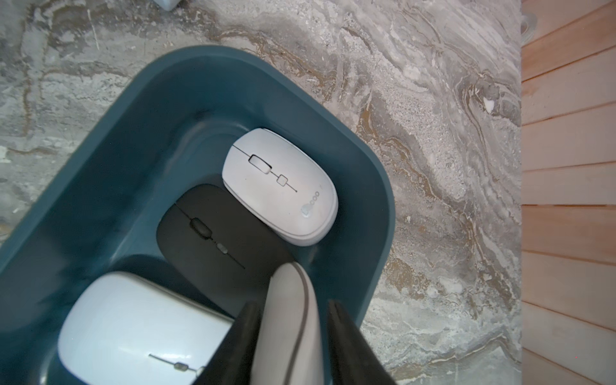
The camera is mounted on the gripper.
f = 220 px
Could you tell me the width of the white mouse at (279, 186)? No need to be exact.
Somewhere near 6 cm.

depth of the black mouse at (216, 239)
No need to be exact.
The depth is 15 cm.

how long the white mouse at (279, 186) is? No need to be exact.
Approximately 10 cm.

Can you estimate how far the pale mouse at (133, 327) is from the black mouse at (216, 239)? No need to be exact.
Just about 6 cm.

